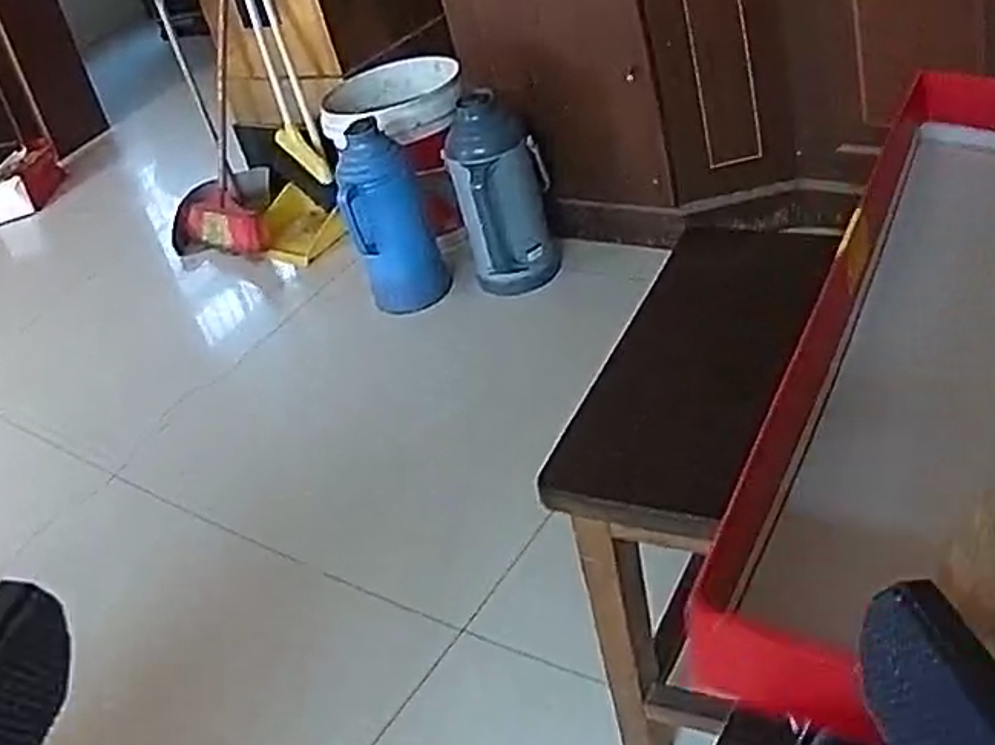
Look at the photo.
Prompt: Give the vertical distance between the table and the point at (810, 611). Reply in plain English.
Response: Relative to the table, the height of the point at (810, 611) is 0.0 centimeters.

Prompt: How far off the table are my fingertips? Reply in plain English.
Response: To bring its tips level with the table, the hand must descend 6.9 centimeters.

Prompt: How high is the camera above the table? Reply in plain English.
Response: The camera is 17.2 centimeters above the table.

